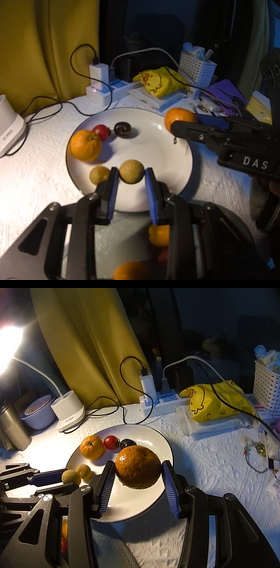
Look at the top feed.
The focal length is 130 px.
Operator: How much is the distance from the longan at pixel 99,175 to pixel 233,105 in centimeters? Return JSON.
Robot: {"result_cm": 32.0}
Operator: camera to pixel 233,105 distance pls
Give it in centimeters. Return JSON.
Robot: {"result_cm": 25.3}
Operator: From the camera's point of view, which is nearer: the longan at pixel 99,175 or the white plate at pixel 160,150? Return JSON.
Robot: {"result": "longan"}
